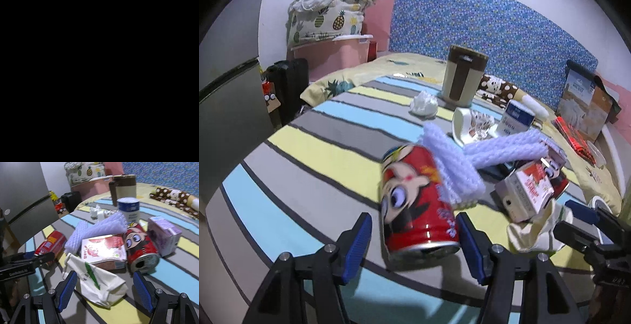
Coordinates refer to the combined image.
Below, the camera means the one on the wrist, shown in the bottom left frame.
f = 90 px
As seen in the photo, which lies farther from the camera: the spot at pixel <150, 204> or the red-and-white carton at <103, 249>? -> the spot at pixel <150, 204>
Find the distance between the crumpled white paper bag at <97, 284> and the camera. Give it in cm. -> 11.4cm
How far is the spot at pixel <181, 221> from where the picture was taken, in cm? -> 21.9cm
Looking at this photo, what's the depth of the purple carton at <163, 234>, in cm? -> 13.6cm
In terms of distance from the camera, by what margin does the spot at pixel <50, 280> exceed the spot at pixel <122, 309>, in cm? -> 6.4cm
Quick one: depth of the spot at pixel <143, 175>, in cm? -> 101.6cm
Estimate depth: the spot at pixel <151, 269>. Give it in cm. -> 14.0cm
